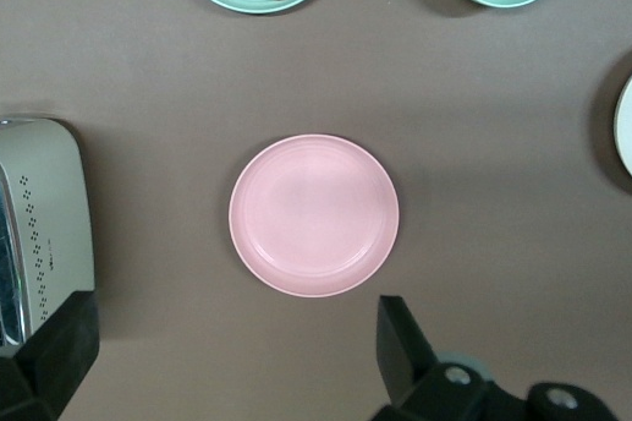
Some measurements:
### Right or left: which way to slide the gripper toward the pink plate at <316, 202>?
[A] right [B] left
A

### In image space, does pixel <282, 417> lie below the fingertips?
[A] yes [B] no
A

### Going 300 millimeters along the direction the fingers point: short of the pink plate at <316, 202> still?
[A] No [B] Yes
B

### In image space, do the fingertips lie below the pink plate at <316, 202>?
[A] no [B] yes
B

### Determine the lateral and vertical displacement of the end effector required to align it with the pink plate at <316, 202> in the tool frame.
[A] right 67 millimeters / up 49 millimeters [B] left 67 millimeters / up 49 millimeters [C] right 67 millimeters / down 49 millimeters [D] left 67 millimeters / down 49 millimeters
C

